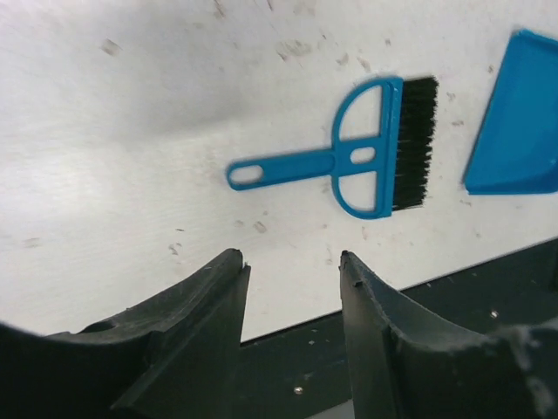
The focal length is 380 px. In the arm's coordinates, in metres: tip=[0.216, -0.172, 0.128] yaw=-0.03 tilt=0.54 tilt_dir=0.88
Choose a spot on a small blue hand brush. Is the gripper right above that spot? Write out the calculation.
Small blue hand brush: at (402, 143)
Spot straight below the gripper: (236, 163)
Offset right in the picture ~ 0.125 m
Offset up in the picture ~ 0.003 m
Picture right, in the arm's axes = (cos(yaw), sin(yaw)) = (cos(-0.03), sin(-0.03)) = (1.000, -0.030)
Picture up, in the arm's axes = (-sin(yaw), cos(yaw)) = (0.030, 1.000)
Move = offset right * picture right + offset up * picture up = 0.125 * (1.000, -0.030) + 0.003 * (0.030, 1.000) = (0.125, -0.001) m
New position = tip + move = (0.216, -0.172) + (0.125, -0.001) = (0.341, -0.173) m
Length of the move = sqrt(0.125**2 + (-0.001)**2) = 0.125 m
Lined up (within 0.02 m)? 0.125 >= 0.02, so no
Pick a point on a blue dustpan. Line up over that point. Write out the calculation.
Blue dustpan: at (546, 126)
Spot straight below the gripper: (236, 163)
Offset right in the picture ~ 0.274 m
Offset up in the picture ~ 0.004 m
Picture right, in the arm's axes = (cos(yaw), sin(yaw)) = (cos(-0.03), sin(-0.03)) = (1.000, -0.030)
Picture up, in the arm's axes = (-sin(yaw), cos(yaw)) = (0.030, 1.000)
Move = offset right * picture right + offset up * picture up = 0.274 * (1.000, -0.030) + 0.004 * (0.030, 1.000) = (0.274, -0.004) m
New position = tip + move = (0.216, -0.172) + (0.274, -0.004) = (0.490, -0.176) m
Length of the move = sqrt(0.274**2 + (-0.004)**2) = 0.274 m
Already lined up (within 0.02 m)? 0.274 >= 0.02, so no
